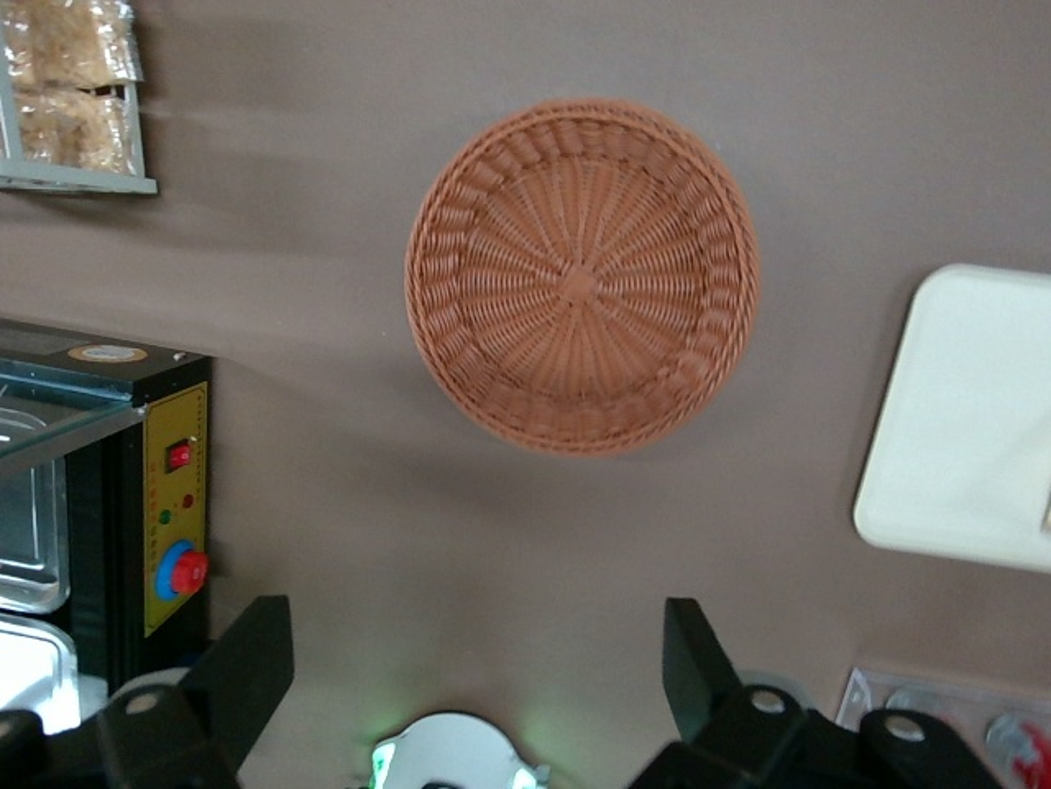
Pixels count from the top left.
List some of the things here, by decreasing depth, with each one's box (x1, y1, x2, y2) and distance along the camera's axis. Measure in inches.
1. clear plastic container: [836, 667, 1051, 789], 25.8 in
2. white plastic board: [854, 265, 1051, 572], 23.3 in
3. clear plastic container: [0, 615, 82, 733], 22.6 in
4. round wicker basket: [406, 99, 759, 455], 22.4 in
5. clear plastic container: [0, 398, 69, 613], 21.4 in

